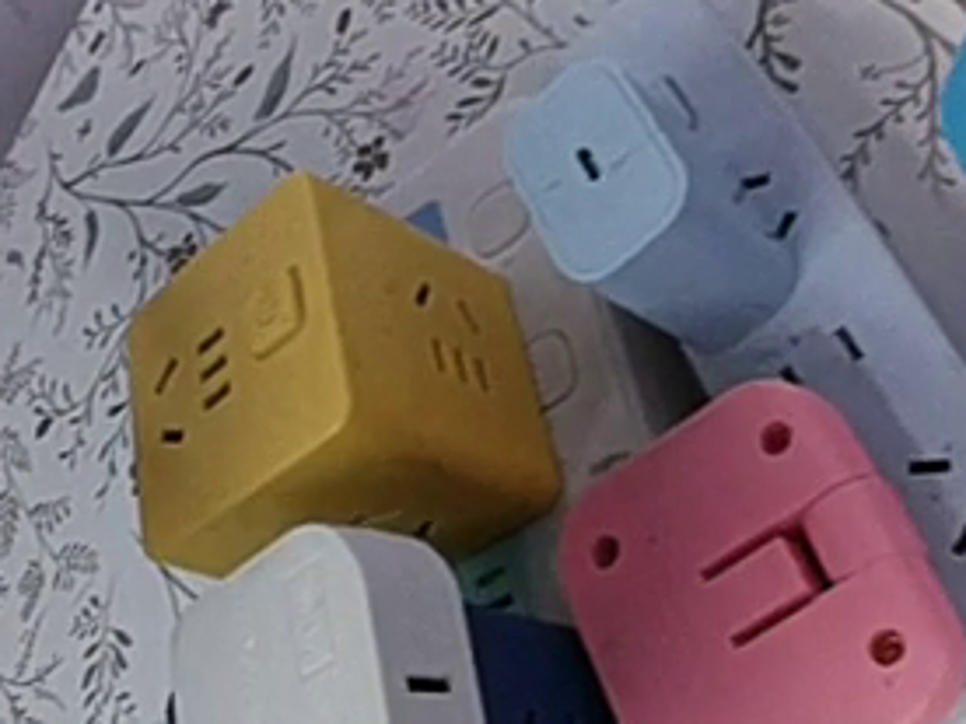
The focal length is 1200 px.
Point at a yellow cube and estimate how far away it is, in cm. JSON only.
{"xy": [327, 368], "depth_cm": 19.3}
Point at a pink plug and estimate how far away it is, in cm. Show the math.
Location: (778, 641)
Endpoints: (606, 684), (912, 522)
Span in the image = √((912 - 606)² + (684 - 522)²) = 346 px
Real span ≈ 5.7 cm
Depth = focal length · real span / span in the image = 1200 · 5.7 / 346 = 19.8 cm
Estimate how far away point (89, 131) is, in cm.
45.5
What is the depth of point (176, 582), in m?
0.35
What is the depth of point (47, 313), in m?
0.44
